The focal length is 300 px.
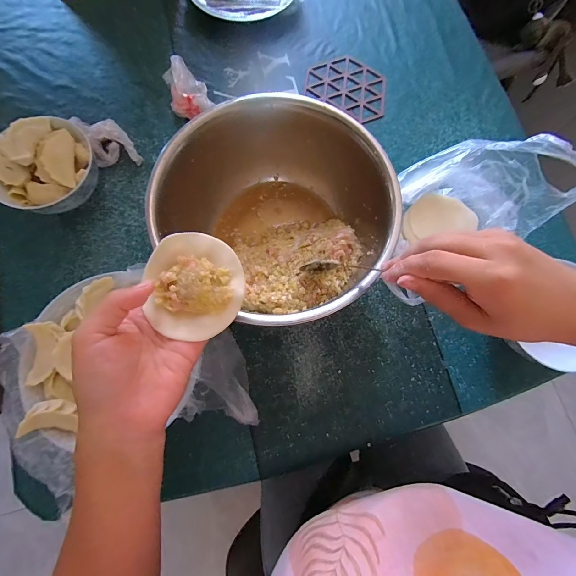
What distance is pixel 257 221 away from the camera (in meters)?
0.418

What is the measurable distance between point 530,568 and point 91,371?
1.000 feet

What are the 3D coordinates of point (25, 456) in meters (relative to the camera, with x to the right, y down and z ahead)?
(-0.264, 0.170, 0.302)

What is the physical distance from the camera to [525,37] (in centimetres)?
78.6

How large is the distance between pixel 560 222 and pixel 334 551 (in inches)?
19.33

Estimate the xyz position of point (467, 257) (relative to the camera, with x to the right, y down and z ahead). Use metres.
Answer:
(0.111, -0.019, 0.186)

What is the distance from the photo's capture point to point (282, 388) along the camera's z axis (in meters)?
0.367

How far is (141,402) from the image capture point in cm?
20.3

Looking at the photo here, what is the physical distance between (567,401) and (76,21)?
167.8 centimetres

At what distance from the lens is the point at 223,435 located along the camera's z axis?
349 mm

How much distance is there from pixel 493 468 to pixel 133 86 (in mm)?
1444

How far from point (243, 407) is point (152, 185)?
24.8 cm

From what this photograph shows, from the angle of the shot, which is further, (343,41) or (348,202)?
(343,41)

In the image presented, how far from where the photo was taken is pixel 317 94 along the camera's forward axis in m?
0.465

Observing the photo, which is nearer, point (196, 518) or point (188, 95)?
point (188, 95)

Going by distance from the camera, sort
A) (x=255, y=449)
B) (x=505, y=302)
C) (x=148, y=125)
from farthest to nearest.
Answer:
(x=148, y=125) → (x=255, y=449) → (x=505, y=302)

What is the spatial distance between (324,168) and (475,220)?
208 millimetres

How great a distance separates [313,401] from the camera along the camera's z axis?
36.3cm

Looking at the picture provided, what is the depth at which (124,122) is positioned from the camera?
0.452 meters

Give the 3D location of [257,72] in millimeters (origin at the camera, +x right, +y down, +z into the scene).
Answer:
(-48, -338, 473)

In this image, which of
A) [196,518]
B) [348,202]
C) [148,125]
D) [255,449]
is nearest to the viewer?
[255,449]

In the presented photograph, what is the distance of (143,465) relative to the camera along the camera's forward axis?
0.700 feet
